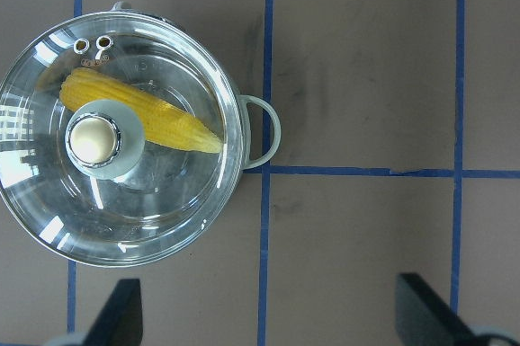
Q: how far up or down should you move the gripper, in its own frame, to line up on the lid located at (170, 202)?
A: Down by 55 mm.
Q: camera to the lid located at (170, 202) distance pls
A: Around 479 mm.
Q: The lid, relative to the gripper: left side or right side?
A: Left.
